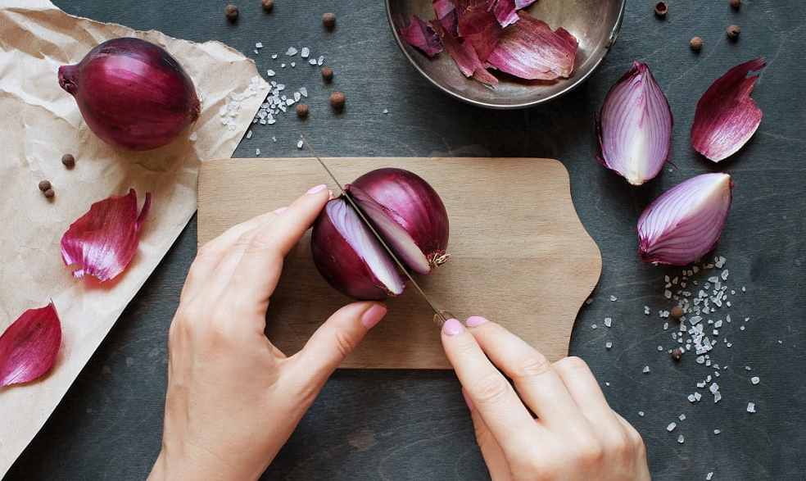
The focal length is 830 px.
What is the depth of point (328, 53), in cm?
49.6
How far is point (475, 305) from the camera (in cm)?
48.2
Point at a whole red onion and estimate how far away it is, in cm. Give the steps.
Pixel: (133, 94)
Edges: (61, 66), (195, 119)
Span in pixels = √((195 - 61)² + (119 - 66)²) = 144 px
Physical span ≈ 7.9 cm
Depth = focal length × physical span / span in pixels = 830 × 7.9 / 144 = 45.5 cm
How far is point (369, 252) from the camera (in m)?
0.441
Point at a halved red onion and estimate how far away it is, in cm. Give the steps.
Pixel: (391, 222)
Edges: (322, 274), (436, 194)
Span in pixels = √((436 - 322)² + (274 - 194)²) = 139 px
Physical span ≈ 7.4 cm
Depth = focal length × physical span / span in pixels = 830 × 7.4 / 139 = 44.2 cm
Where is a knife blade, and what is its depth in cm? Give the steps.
Pixel: (365, 220)
Edges: (300, 135), (444, 322)
Span in pixels = √((444 - 300)² + (322 - 135)²) = 236 px
Physical span ≈ 13.2 cm
Depth = focal length × physical span / span in pixels = 830 × 13.2 / 236 = 46.4 cm
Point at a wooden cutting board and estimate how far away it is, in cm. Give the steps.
Pixel: (480, 272)
Edges: (198, 229), (598, 269)
Span in pixels = √((598 - 198)² + (269 - 229)²) = 402 px
Physical span ≈ 23.2 cm
Depth = focal length × physical span / span in pixels = 830 × 23.2 / 402 = 47.9 cm
